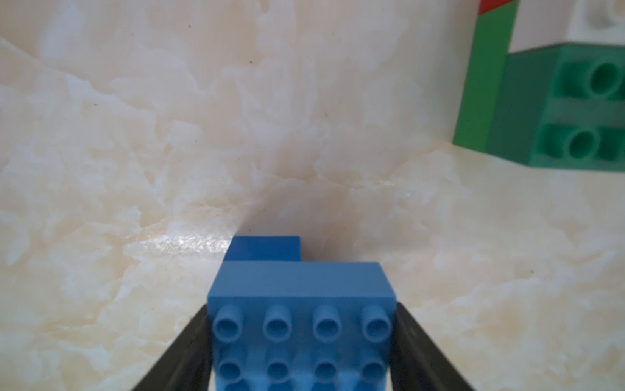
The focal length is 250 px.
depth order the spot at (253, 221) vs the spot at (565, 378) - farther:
the spot at (565, 378)
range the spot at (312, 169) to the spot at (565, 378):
0.188m
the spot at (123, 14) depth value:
0.085m
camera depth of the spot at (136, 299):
0.120m
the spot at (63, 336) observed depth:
0.123m
